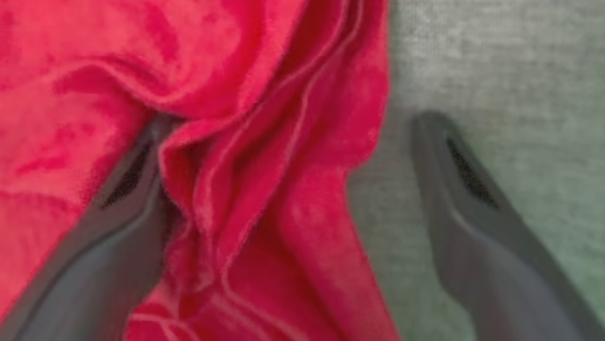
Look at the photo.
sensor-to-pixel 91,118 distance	4.2 inches.
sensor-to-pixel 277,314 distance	4.0 inches.
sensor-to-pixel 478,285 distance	3.1 inches.
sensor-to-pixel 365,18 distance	3.5 inches.
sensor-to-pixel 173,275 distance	4.2 inches.
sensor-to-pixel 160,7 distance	3.8 inches.
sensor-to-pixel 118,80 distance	4.0 inches.
